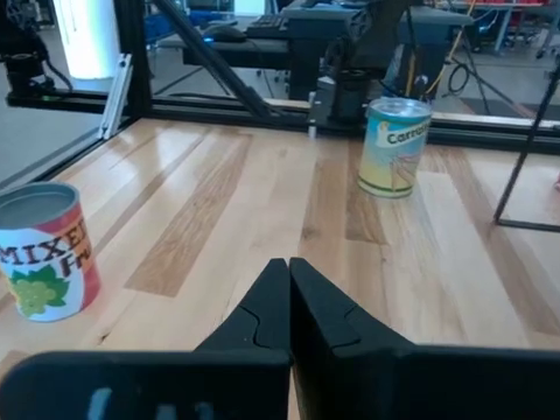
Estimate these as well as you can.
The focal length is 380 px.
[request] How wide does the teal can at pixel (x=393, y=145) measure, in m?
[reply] 0.063 m
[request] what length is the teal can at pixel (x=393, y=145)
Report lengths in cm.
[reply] 11.1 cm
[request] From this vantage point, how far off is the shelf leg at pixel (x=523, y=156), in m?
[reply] 0.357 m
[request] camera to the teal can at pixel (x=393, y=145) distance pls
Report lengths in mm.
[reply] 409 mm
